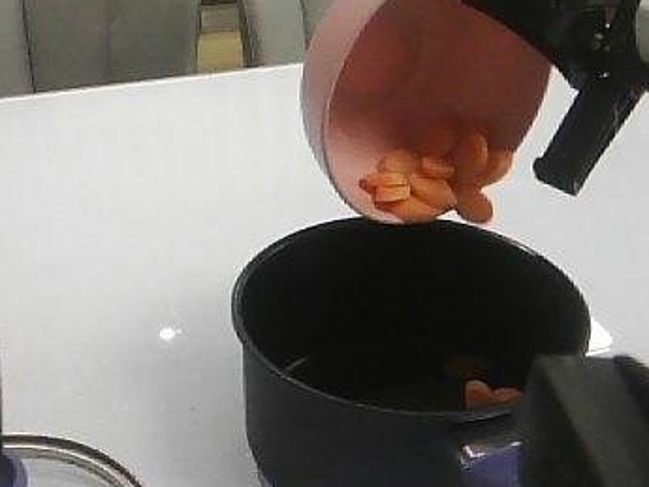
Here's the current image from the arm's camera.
Query: What distance separates the surface at column 379, row 392 from the camera?
(A) 20.7 inches (B) 14.2 inches (C) 9.7 inches
Result: (A) 20.7 inches
Query: please estimate depth for the surface at column 108, row 356
(A) 21.8 inches (B) 38.1 inches
Result: (A) 21.8 inches
Query: Is the surface at column 593, row 192 at a shallower depth than the surface at column 40, row 403?
(A) No (B) Yes
Result: (A) No
Query: Between the surface at column 132, row 288 and the surface at column 420, row 102, which is further from where the shot was taken?
(A) the surface at column 420, row 102 (B) the surface at column 132, row 288
Result: (B) the surface at column 132, row 288
Query: How far is the surface at column 580, row 471 from me, looking through this camera?
(A) 2.7 inches (B) 3.8 inches
Result: (B) 3.8 inches
